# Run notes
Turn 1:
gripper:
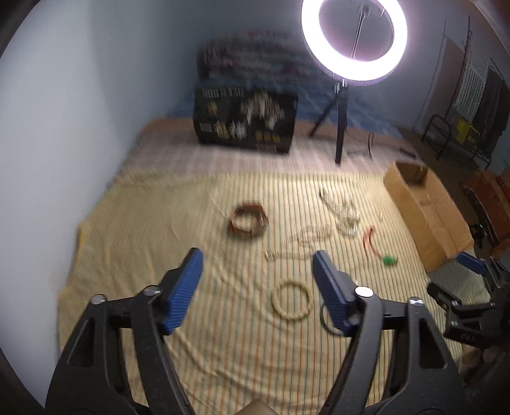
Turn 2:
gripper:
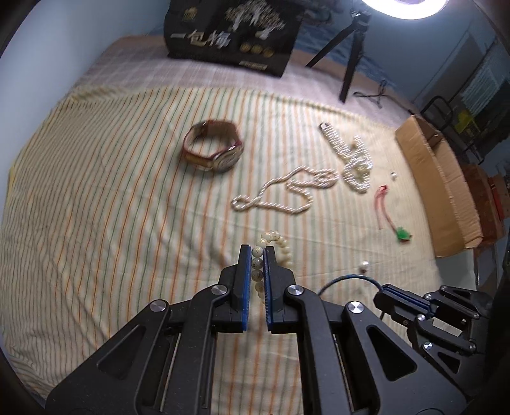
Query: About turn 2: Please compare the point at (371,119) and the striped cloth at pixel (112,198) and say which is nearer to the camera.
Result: The striped cloth at pixel (112,198).
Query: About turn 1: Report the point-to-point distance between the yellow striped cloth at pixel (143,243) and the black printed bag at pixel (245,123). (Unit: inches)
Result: 12.7 inches.
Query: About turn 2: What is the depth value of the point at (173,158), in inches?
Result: 7.3 inches.
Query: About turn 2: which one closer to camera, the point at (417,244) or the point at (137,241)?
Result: The point at (137,241).
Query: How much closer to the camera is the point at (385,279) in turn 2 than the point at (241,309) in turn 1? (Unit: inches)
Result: 2.2 inches.
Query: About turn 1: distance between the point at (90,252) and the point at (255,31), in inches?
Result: 46.7 inches.
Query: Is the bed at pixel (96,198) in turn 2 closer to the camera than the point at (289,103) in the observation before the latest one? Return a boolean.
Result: True
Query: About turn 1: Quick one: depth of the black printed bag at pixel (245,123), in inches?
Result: 16.5 inches.
